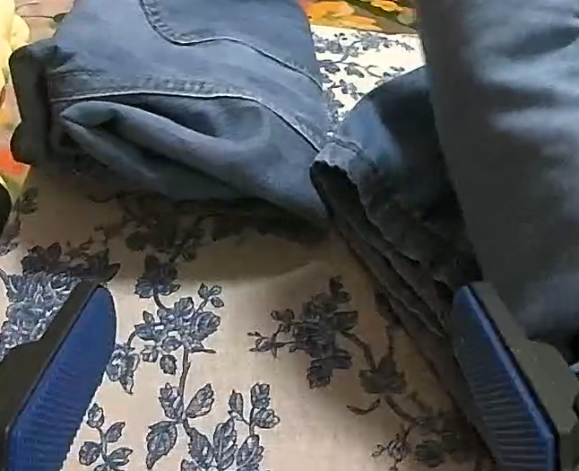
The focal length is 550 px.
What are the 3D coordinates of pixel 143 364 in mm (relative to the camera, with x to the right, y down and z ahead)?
(-54, 50, 200)

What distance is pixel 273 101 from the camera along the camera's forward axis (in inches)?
9.75

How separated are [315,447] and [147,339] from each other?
75mm

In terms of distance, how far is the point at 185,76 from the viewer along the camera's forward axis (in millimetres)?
224

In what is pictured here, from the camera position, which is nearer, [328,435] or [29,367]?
[29,367]

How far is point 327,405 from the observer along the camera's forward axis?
199 mm

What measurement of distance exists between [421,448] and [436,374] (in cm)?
3.3

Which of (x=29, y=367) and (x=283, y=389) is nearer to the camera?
(x=29, y=367)

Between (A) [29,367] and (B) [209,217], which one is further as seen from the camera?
(B) [209,217]

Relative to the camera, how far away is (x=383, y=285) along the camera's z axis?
0.24 metres

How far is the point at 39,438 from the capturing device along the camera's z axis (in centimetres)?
7.8

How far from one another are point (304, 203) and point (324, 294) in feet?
0.13

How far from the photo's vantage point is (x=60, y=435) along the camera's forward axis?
0.280ft

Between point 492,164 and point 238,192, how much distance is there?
3.89 inches

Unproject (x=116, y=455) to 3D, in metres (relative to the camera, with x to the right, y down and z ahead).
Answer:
(-0.058, 0.077, 0.174)

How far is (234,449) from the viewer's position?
0.18 metres

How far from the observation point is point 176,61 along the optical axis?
233mm

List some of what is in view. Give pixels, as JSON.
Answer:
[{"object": "pants", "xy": [528, 125]}]
